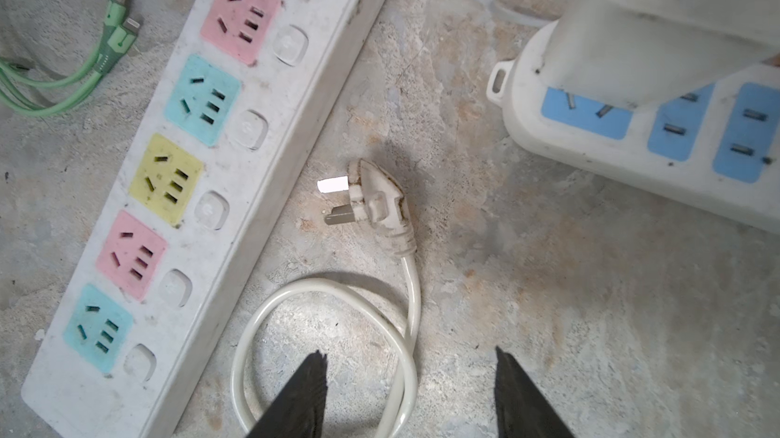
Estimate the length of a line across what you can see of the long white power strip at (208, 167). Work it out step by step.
True size ≈ 8.3 cm
Edges: (135, 134), (285, 202)
Size in the image = √((285 − 135)² + (202 − 134)²) = 165 px
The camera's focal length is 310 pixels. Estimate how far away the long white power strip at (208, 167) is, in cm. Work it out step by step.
Distance from the camera = focal length × true size / size in the image = 310 × 8.3 / 165 = 15.6 cm
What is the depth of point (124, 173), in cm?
16.5
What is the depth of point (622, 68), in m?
0.098
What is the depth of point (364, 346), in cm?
17.4
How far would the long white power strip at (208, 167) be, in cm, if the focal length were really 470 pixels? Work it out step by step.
Distance from the camera = focal length × true size / size in the image = 470 × 8.3 / 165 = 23.6 cm
